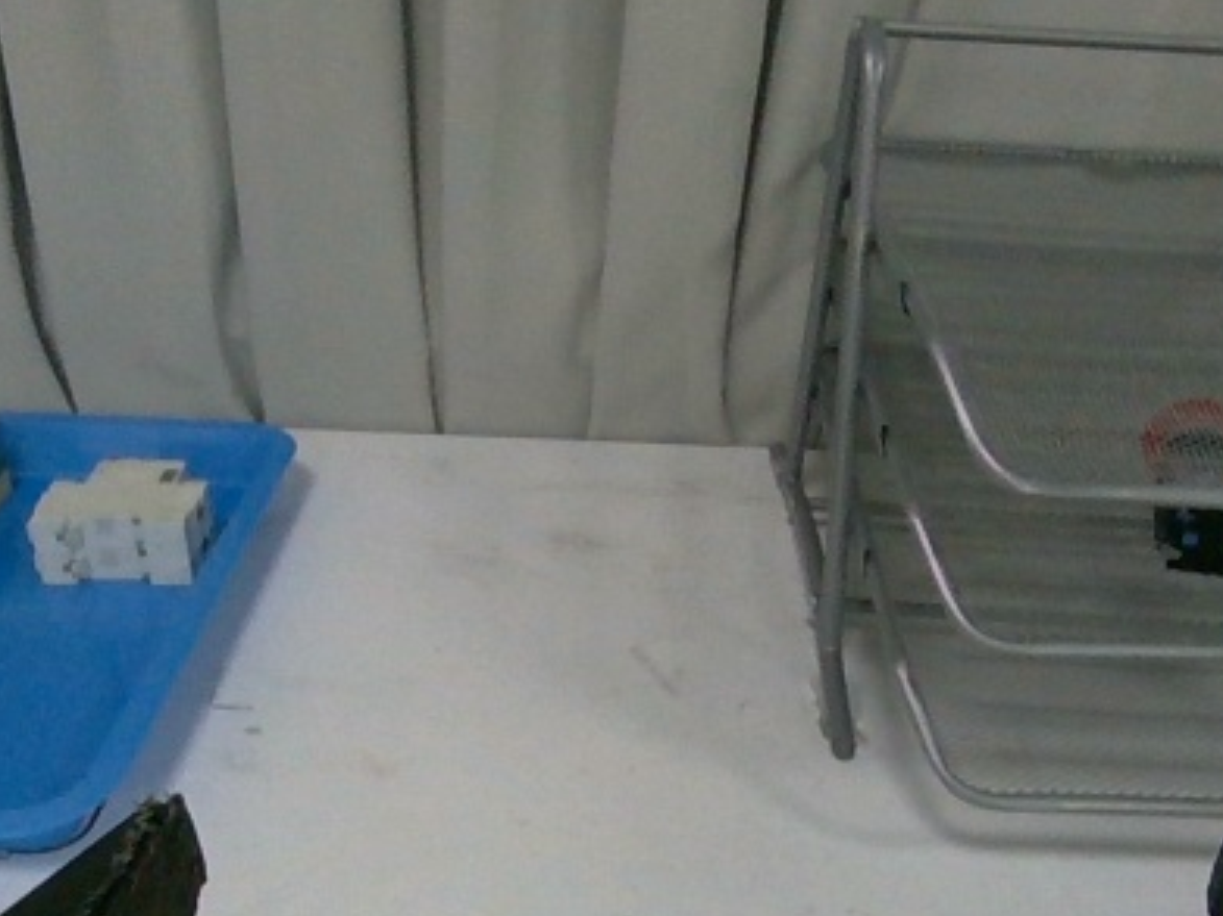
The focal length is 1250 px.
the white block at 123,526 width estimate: 84 millimeters.
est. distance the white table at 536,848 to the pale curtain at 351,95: 391 millimeters.
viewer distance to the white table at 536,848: 461 millimeters.
